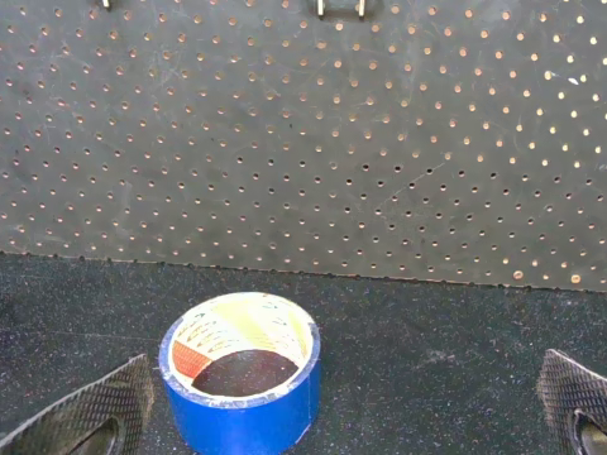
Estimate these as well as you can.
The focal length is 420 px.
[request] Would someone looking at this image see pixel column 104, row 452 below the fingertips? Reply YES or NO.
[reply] YES.
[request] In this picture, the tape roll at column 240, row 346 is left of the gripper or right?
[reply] Left.
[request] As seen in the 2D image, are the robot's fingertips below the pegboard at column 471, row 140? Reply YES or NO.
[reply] YES.
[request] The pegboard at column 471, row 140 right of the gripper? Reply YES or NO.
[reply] YES.
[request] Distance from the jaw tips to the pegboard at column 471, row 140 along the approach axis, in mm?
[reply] 247 millimetres.
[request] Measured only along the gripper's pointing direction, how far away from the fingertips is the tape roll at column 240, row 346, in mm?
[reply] 147 millimetres.
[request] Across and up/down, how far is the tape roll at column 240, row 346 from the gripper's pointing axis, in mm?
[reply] Left by 79 millimetres, down by 139 millimetres.
